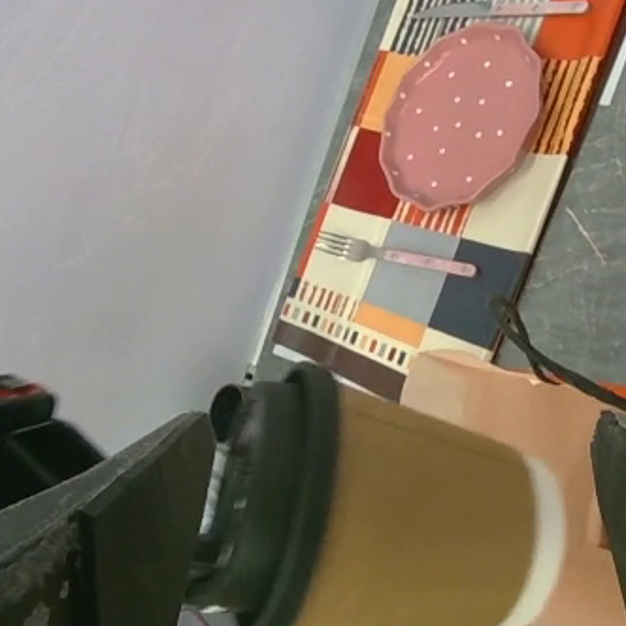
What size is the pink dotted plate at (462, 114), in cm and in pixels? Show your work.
Physical size ~ 19.4 cm
Opposite edges: (420, 208), (504, 26)
Size in the image = sqrt((504 - 420)**2 + (208 - 26)**2) = 200 px
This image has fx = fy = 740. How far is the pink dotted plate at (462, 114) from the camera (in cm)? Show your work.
Distance = focal length * physical size / size in the image = 740 * 19.4 / 200 = 71.8 cm
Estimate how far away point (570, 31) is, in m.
0.682
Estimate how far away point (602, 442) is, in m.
0.142
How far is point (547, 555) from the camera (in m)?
0.239
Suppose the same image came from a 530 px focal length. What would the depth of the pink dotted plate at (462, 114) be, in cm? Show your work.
Distance = focal length * physical size / size in the image = 530 * 19.4 / 200 = 51.4 cm
